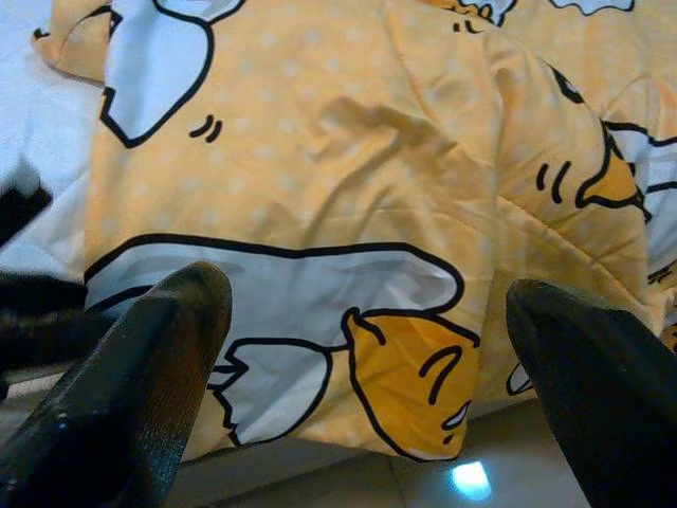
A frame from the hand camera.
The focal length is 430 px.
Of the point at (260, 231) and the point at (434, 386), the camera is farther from the point at (434, 386).
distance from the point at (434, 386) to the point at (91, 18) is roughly 37.2 cm
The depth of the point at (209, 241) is 26.8 cm.
